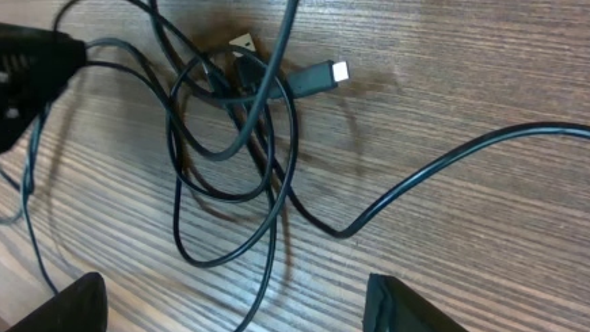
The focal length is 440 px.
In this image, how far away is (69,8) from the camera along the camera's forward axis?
11.52 inches

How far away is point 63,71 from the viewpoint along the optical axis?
23.3 centimetres

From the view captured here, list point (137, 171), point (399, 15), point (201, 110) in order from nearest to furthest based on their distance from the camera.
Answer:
point (399, 15), point (201, 110), point (137, 171)

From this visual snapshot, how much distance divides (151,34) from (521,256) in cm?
22.4

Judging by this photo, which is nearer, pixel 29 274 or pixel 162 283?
pixel 162 283

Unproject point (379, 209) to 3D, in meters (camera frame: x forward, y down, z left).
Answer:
(0.209, 0.019, -0.038)

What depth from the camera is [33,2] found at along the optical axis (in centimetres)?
31.2

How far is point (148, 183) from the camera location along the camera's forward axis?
0.926 feet

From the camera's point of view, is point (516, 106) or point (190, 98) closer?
point (516, 106)

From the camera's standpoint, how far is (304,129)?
8.71 inches

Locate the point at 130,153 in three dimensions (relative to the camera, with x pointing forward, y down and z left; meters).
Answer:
(0.286, -0.008, 0.110)

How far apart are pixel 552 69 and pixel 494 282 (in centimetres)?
8.7

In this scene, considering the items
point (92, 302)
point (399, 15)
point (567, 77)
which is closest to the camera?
point (92, 302)

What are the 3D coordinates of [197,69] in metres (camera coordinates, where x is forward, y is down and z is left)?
(0.247, -0.056, 0.057)

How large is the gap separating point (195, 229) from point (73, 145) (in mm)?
128

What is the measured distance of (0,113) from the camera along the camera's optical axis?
199mm

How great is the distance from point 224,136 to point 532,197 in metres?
0.148

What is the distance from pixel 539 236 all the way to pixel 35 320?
0.580ft

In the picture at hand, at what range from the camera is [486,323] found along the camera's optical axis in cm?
19.8

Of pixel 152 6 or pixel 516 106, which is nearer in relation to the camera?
pixel 516 106

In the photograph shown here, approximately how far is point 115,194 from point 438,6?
9.27 inches

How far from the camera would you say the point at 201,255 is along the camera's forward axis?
0.271 meters

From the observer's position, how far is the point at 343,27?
203 mm
